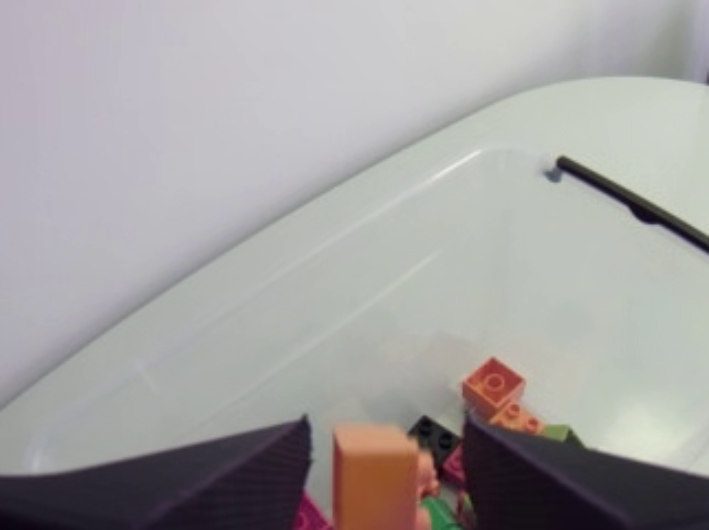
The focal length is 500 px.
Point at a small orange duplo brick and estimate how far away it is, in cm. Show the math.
Position in the image: (496, 383)
Endpoints: (472, 408), (511, 369)
Apparent size = sqrt((511 - 472)**2 + (408 - 369)**2) = 55 px
True size ~ 3.9 cm
Distance from the camera = focal length * true size / apparent size = 500 * 3.9 / 55 = 35.5 cm
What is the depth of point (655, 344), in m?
0.23
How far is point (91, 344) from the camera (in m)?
0.42
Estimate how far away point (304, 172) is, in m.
0.52
